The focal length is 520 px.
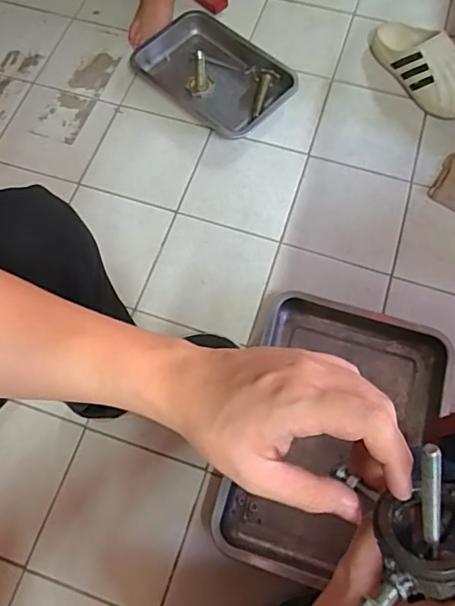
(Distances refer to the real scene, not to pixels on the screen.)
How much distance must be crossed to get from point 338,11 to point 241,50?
236mm

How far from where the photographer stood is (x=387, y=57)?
970 mm

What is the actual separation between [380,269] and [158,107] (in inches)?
21.01

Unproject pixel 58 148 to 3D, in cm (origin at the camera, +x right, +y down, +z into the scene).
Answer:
(-32.9, -30.1, 98.1)

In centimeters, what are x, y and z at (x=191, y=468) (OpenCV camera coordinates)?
(-5.4, 24.3, 79.2)

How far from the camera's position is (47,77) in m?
1.025

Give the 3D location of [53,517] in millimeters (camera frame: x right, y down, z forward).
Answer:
(-251, 306, 778)

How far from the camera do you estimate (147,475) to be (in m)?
0.795

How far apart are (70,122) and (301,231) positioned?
50.7 centimetres

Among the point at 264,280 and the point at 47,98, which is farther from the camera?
the point at 47,98

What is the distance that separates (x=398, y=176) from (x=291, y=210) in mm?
208

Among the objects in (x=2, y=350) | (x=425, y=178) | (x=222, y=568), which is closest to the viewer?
(x=2, y=350)

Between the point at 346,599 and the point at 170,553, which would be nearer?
the point at 346,599

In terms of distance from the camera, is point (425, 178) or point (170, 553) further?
point (425, 178)

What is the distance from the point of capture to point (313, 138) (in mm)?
959

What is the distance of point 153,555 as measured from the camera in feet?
2.494

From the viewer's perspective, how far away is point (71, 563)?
0.760 metres

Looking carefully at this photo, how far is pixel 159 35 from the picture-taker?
1005 mm

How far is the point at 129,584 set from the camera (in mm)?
750

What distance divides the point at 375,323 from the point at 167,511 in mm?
422

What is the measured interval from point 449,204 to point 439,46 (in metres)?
0.291

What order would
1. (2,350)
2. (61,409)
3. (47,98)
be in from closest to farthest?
(2,350)
(61,409)
(47,98)

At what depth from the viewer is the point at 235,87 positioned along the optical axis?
1.011 metres
